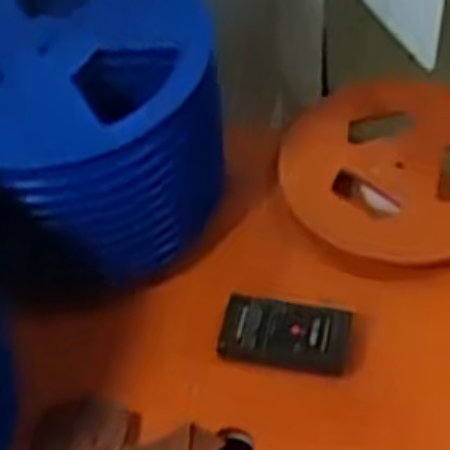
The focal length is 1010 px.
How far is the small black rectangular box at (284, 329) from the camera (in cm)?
103.1
